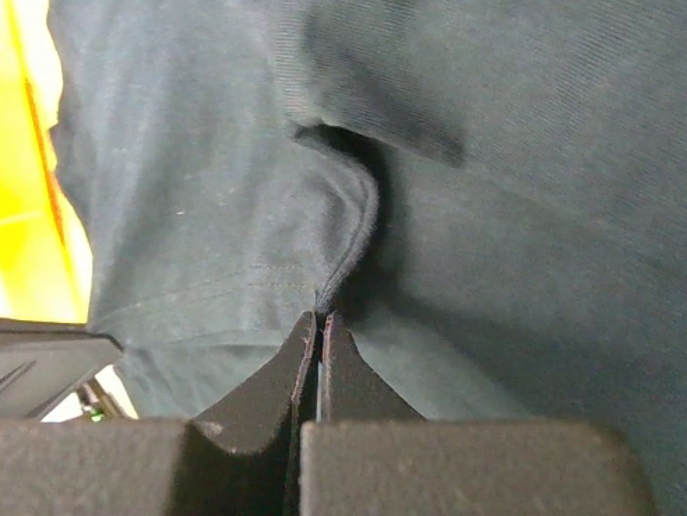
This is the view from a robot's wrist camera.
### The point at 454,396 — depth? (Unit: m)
Its depth is about 0.151 meters.

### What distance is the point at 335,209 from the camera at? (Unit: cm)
The depth is 15.7 centimeters.

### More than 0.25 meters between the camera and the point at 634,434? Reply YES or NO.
NO.

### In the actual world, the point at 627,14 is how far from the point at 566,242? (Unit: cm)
4.4 centimeters

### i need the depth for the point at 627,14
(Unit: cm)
Roughly 9.1 centimeters from the viewpoint.

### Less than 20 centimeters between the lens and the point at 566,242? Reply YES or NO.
YES.

